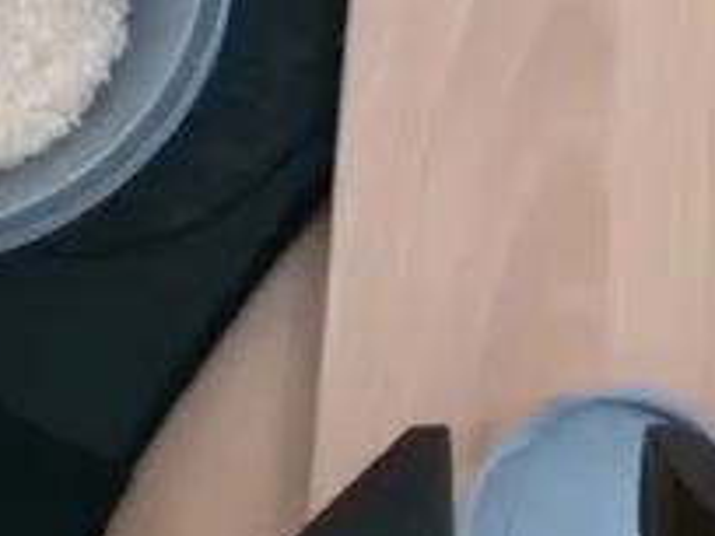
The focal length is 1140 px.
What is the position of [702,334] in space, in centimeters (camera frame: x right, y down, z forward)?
(9.0, 1.7, 29.1)

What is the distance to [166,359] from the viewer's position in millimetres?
308

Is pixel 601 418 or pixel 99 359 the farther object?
pixel 99 359

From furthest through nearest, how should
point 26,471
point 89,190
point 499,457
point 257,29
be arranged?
point 257,29, point 26,471, point 89,190, point 499,457

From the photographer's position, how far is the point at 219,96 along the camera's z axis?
324mm

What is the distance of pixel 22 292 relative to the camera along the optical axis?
30.7 cm

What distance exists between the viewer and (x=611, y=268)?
0.292 m

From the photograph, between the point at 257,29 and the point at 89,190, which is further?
the point at 257,29

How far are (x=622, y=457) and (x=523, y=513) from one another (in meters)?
0.023

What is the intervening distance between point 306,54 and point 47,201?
0.315 feet

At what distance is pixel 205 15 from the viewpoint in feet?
0.913

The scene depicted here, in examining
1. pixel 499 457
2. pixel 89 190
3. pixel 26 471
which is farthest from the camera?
pixel 26 471

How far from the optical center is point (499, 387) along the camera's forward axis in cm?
28.3

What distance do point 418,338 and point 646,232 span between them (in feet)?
0.221

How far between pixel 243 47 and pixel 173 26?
0.042 metres

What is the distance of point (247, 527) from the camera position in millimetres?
313

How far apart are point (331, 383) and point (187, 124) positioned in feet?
0.294

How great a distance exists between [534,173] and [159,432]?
0.405ft

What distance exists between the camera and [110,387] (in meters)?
0.304

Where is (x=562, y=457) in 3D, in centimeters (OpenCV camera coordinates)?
(4.1, 3.8, 22.3)

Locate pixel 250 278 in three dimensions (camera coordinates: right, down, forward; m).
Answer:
(-0.029, 0.003, 0.319)

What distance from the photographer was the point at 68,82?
310mm
